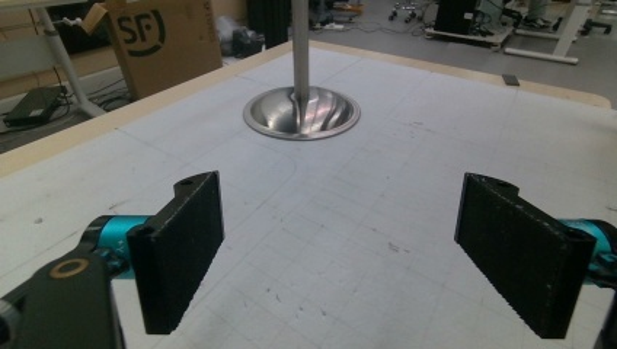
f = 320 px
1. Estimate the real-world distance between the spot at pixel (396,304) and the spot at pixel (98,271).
0.18 metres
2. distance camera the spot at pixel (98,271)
0.06 metres
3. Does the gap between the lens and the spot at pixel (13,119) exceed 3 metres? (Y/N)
N
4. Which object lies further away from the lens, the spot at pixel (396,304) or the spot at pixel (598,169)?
the spot at pixel (598,169)
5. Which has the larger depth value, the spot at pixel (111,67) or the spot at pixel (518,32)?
the spot at pixel (518,32)
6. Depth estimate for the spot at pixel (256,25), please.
2.82 metres
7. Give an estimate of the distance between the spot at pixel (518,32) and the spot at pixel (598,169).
3.53 metres
